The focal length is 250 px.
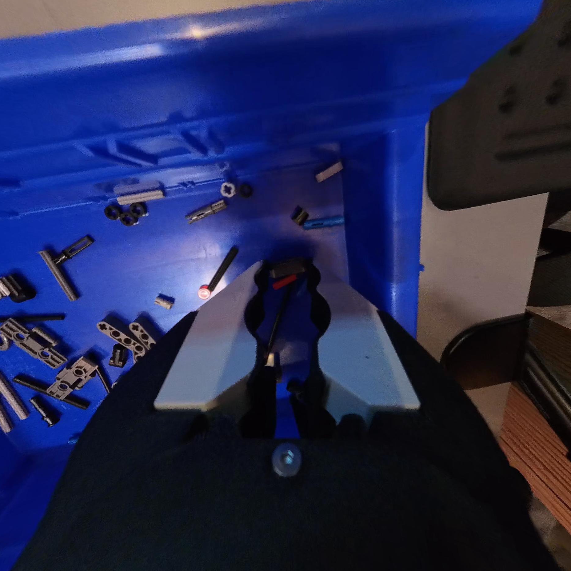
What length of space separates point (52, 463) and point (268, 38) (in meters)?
0.298

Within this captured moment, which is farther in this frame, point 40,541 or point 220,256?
point 220,256

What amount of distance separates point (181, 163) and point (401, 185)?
8.5cm

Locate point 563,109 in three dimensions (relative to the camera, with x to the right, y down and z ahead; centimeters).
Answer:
(13.8, -8.7, 12.2)

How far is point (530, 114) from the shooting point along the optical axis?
12.2cm

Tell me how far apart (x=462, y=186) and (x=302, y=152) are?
9.5 centimetres

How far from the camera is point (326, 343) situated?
0.261ft

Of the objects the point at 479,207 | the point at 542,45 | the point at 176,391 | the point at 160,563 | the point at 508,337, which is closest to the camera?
the point at 160,563

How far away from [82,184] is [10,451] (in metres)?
0.220

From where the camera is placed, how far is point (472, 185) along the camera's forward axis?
135 mm

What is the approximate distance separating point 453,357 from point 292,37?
0.221 meters

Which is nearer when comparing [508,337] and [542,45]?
[542,45]

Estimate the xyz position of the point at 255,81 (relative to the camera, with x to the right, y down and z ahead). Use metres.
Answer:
(-0.006, -0.039, 0.049)

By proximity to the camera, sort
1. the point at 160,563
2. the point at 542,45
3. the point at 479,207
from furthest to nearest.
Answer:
the point at 479,207, the point at 542,45, the point at 160,563

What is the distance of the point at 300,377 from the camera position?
0.617 feet

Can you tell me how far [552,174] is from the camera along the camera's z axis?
0.135 m

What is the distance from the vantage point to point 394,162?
96 millimetres

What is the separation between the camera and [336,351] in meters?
0.077

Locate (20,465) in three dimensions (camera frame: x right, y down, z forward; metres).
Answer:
(-0.197, 0.134, 0.186)

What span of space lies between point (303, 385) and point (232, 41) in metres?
0.190

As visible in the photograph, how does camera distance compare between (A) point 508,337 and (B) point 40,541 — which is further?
(A) point 508,337

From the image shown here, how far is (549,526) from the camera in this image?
6.076 feet

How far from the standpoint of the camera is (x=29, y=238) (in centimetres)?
13.8
